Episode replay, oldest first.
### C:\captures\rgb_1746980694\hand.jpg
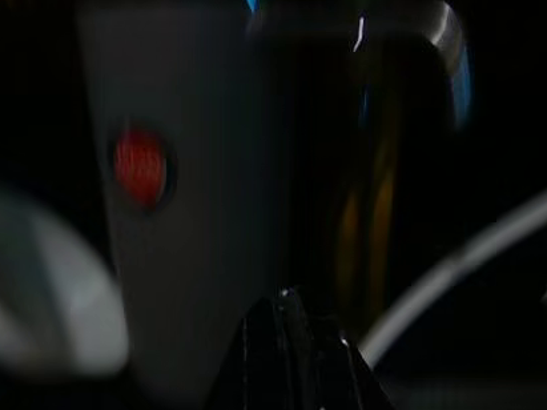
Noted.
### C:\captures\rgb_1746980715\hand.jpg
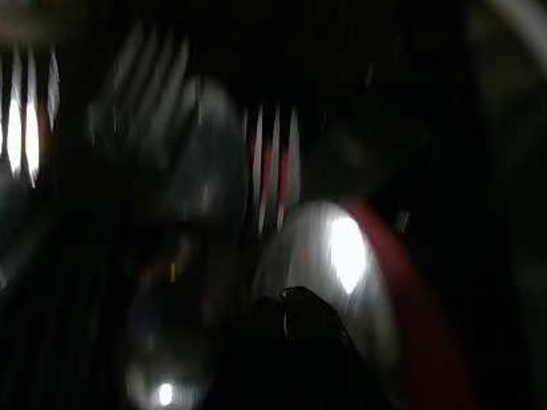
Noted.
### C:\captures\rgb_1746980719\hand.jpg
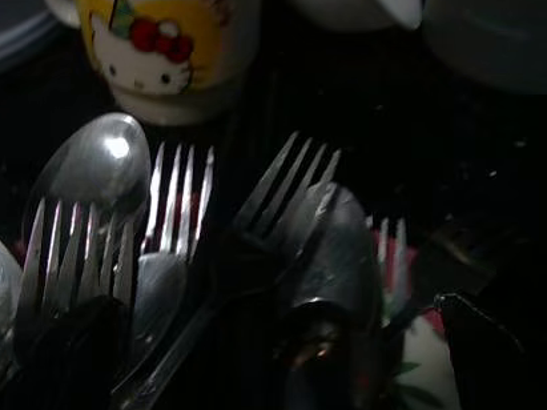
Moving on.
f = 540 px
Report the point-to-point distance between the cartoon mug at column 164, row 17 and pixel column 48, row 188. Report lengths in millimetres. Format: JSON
{"answer_mm": 79}
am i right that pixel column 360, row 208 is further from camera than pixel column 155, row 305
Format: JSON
{"answer": true}
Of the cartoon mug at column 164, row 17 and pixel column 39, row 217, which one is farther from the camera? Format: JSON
{"answer": "cartoon mug at column 164, row 17"}
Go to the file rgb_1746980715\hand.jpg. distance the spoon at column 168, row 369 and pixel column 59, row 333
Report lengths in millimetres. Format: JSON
{"answer_mm": 28}
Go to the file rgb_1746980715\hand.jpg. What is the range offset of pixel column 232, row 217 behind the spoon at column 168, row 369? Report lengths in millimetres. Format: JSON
{"answer_mm": 31}
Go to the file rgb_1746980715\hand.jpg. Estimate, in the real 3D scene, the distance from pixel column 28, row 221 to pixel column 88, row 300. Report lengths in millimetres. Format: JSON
{"answer_mm": 29}
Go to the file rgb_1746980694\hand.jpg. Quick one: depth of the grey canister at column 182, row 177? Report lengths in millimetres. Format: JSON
{"answer_mm": 280}
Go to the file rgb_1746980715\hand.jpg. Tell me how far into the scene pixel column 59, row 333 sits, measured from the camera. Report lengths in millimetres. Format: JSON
{"answer_mm": 126}
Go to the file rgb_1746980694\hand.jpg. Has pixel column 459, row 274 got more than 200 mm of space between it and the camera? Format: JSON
{"answer": true}
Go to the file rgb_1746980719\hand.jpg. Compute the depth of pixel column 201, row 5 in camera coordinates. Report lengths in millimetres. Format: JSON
{"answer_mm": 208}
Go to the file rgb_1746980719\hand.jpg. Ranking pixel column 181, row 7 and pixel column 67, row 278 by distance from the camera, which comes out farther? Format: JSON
{"answer": "pixel column 181, row 7"}
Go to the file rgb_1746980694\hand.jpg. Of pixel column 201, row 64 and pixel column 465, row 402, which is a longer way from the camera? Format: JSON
{"answer": "pixel column 465, row 402"}
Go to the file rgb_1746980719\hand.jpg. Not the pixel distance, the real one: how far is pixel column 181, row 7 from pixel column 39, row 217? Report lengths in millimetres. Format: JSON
{"answer_mm": 95}
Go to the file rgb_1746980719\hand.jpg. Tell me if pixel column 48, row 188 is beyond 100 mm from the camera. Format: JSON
{"answer": true}
